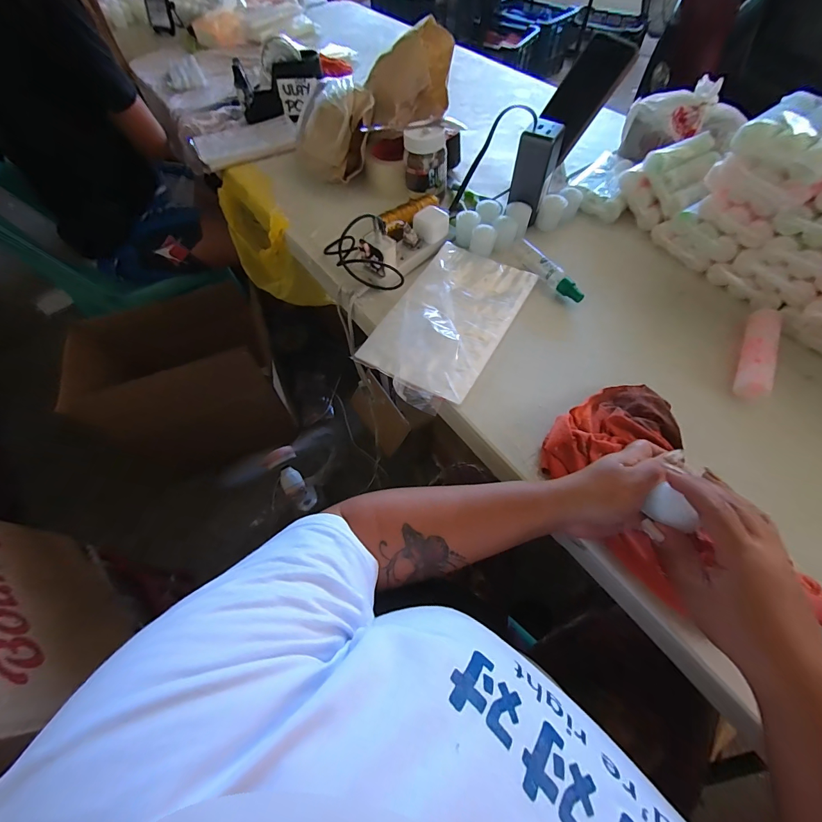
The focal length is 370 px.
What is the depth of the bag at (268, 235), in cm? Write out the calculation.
Opposite edges: (230, 167), (303, 306)
Actual span ≈ 30.8 cm
Apparent span = sqrt((303 - 230)^2 + (306 - 167)^2) = 157 px
Distance = focal length * actual span / apparent span = 370 * 30.8 / 157 = 72.6 cm
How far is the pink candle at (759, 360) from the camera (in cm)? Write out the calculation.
Opposite edges: (768, 309), (750, 399)
Actual span ≈ 11.6 cm
Apparent span = sqrt((768 - 750)^2 + (399 - 309)^2) = 92 px
Distance = focal length * actual span / apparent span = 370 * 11.6 / 92 = 46.7 cm
